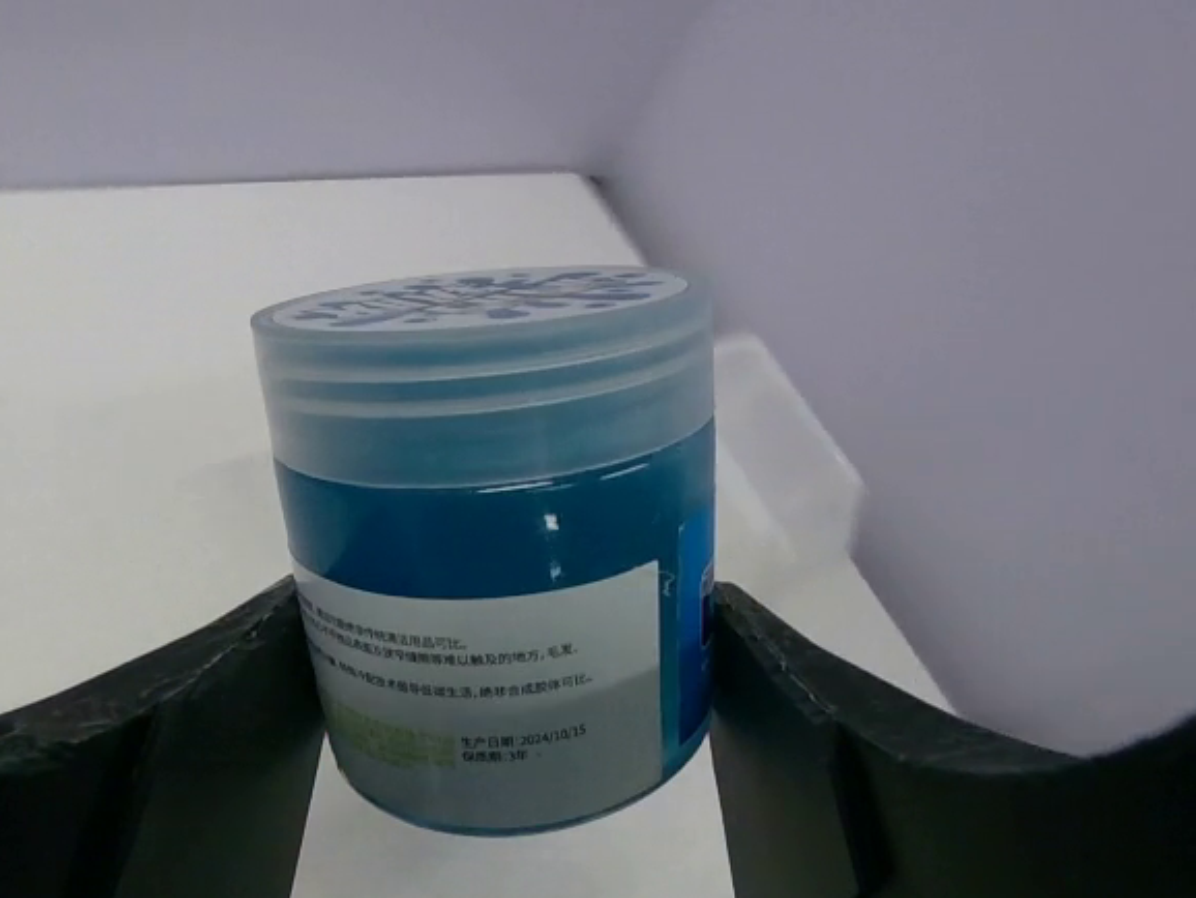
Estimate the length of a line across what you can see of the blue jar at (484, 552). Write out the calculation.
True size: about 6.1 cm
Opposite edges: (298, 579), (711, 520)
Size in pixels = sqrt((711 - 298)^2 + (579 - 520)^2) = 417 px
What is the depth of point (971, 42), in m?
0.54
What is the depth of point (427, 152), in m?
0.64
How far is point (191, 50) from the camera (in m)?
0.47
